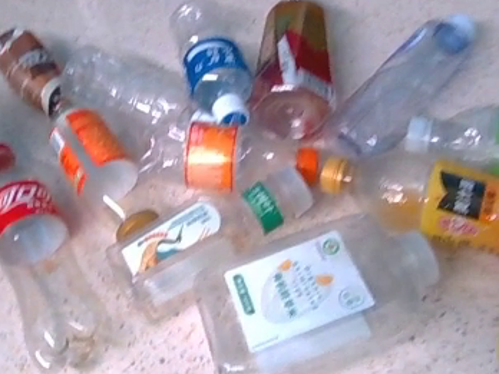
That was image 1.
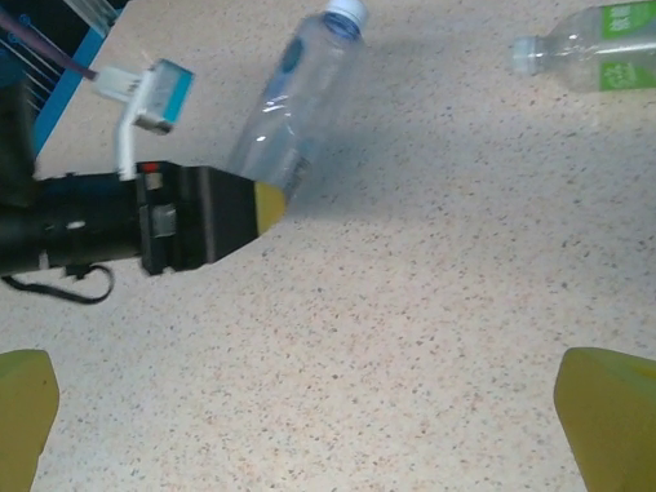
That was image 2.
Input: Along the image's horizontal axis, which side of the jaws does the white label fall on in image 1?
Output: right
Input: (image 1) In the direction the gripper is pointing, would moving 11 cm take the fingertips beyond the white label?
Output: No
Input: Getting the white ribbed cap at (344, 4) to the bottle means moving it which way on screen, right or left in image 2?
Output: right
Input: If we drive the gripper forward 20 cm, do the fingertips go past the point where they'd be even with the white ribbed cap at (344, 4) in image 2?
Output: No
